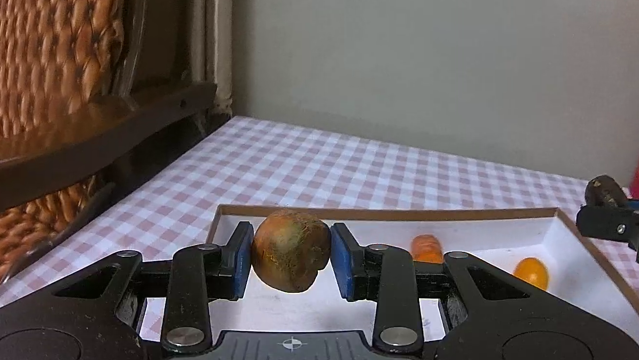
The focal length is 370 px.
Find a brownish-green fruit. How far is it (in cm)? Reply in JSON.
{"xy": [291, 245], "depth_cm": 13.2}
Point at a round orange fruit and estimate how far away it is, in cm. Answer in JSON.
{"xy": [531, 270], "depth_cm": 23.4}
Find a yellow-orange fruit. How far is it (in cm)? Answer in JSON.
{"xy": [426, 248], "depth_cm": 27.2}
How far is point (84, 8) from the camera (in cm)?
46.2
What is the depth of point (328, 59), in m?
0.57
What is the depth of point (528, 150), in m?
0.50
